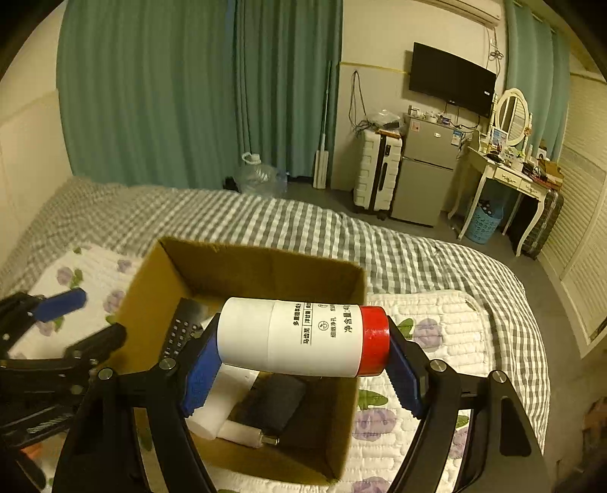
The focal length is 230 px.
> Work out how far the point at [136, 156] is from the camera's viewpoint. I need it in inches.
Maybe 38 in.
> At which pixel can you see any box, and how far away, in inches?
[266, 266], 9 in
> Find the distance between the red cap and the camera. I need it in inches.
The red cap sits about 4 in away.
